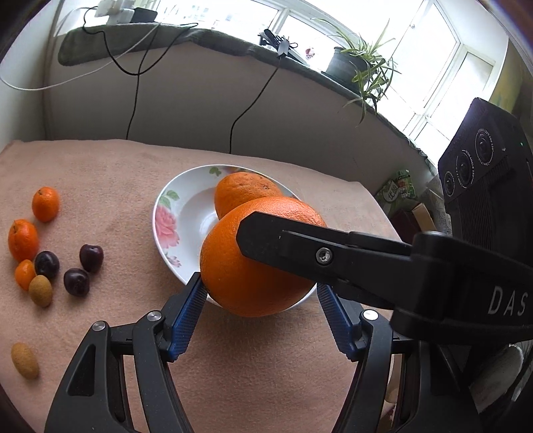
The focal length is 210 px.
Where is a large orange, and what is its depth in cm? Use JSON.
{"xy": [237, 188], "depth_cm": 18.3}
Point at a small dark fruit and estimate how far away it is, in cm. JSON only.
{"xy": [91, 254], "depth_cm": 12.4}
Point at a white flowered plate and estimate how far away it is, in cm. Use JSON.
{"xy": [184, 215], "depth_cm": 19.2}
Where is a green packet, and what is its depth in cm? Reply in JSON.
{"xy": [396, 194], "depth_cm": 71.8}
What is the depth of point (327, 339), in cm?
17.2
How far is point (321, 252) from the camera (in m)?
0.061
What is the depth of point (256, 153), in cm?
49.3
